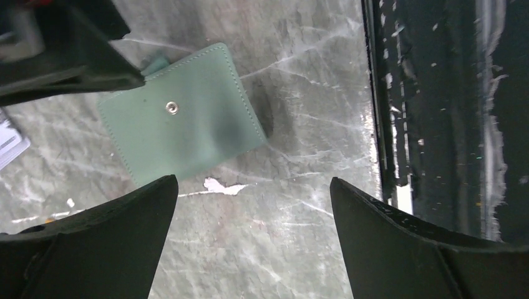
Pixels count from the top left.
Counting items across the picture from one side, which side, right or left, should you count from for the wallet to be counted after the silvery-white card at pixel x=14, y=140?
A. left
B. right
A
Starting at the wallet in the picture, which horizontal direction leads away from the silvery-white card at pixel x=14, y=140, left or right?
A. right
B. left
A
